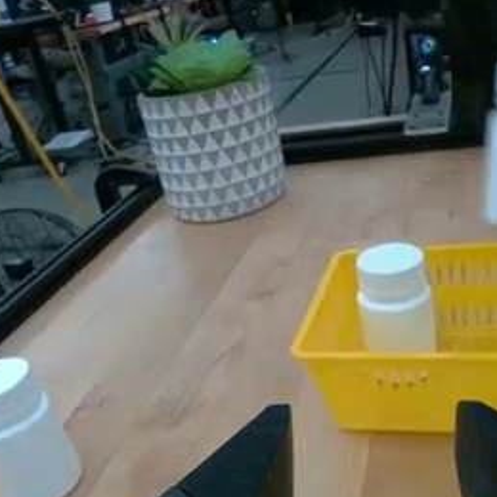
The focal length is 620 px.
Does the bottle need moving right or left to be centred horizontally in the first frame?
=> right
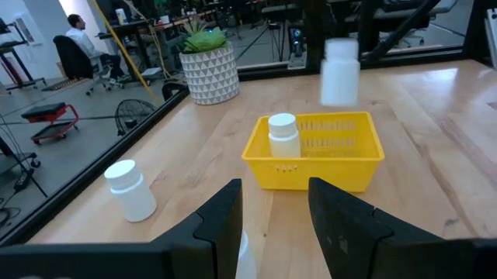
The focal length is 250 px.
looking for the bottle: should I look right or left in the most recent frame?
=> left
